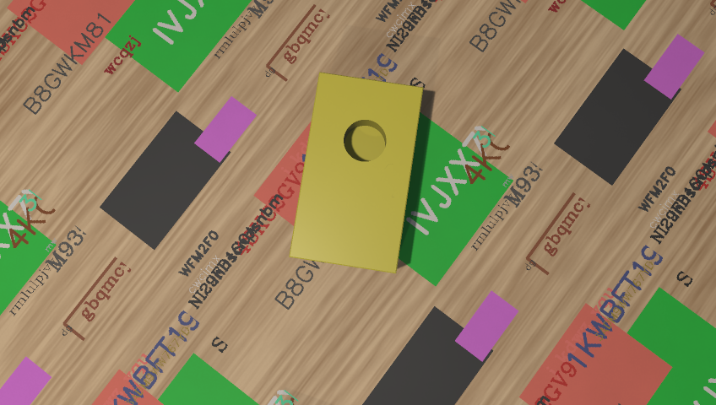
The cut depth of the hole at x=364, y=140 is 0.013 metres.
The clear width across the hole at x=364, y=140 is 0.021 metres.
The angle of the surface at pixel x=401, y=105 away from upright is 90°.
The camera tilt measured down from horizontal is 85°.
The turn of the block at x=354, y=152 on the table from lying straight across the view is 81°.
